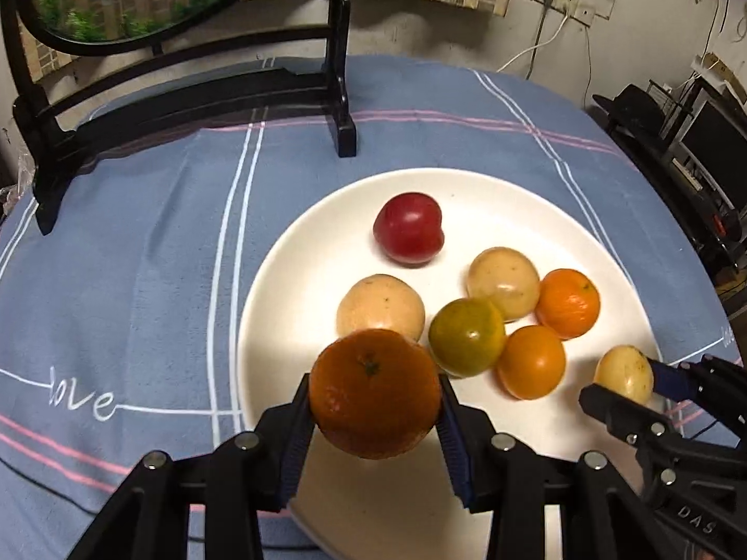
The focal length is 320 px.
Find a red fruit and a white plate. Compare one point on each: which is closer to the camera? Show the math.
Red fruit: at (406, 225), depth ≈ 17.1 cm
White plate: at (392, 519), depth ≈ 11.9 cm
Depths: 11.9 < 17.1
Closer to the camera: white plate
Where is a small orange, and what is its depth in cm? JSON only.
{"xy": [569, 298], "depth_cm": 16.0}
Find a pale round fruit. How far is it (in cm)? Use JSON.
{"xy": [502, 275], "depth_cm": 16.6}
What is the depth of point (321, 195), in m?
0.23
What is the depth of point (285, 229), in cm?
21.2
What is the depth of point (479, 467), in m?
0.07
